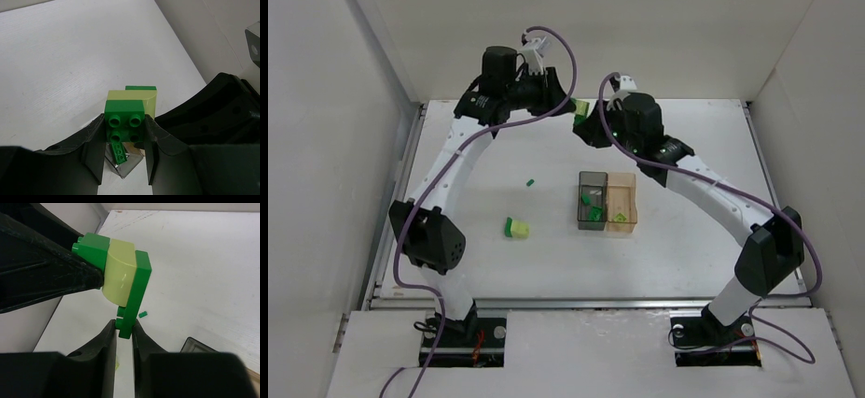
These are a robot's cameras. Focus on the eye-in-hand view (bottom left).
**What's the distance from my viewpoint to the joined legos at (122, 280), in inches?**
The distance between the lens and the joined legos at (122, 280) is 4.1 in.

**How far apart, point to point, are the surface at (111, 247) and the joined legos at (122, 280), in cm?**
A string stretched from the surface at (111, 247) to the joined legos at (122, 280) would measure 2.6 cm.

